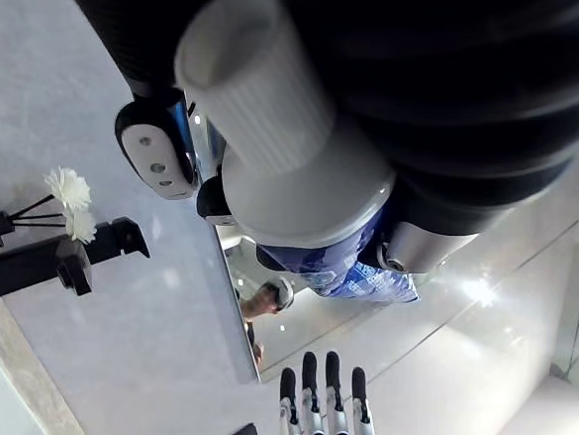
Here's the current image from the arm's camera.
Between the spot at (339, 169) and the spot at (392, 385), which is further from where the shot was taken? The spot at (392, 385).
What distance is the spot at (220, 184) from the camera at in mm? No need to be exact. 130 millimetres.
Need depth of the spot at (179, 196) from the camera. In mm, please. No need to be exact. 128 millimetres.
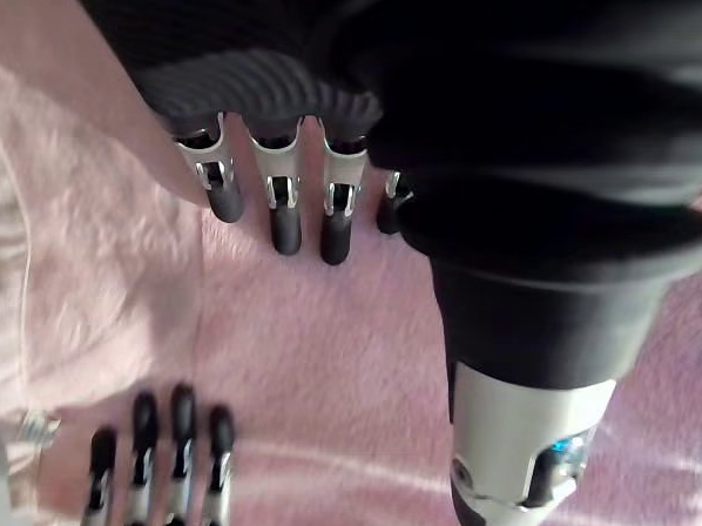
Between the spot at (12, 76) and the spot at (302, 78), which is further from where the shot was taken? The spot at (12, 76).
What distance is the spot at (478, 358) from the camera at in mm? No need to be exact. 63 millimetres.
Need depth of the spot at (287, 72) from the camera. In mm, please. No need to be exact. 70 millimetres.
